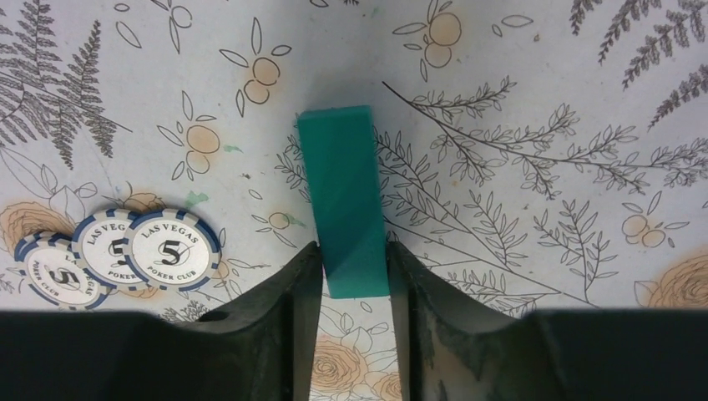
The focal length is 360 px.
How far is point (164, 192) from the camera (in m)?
0.148
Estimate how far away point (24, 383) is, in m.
0.030
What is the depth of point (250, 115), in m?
0.131
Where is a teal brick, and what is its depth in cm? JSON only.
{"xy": [341, 184], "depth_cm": 12.7}
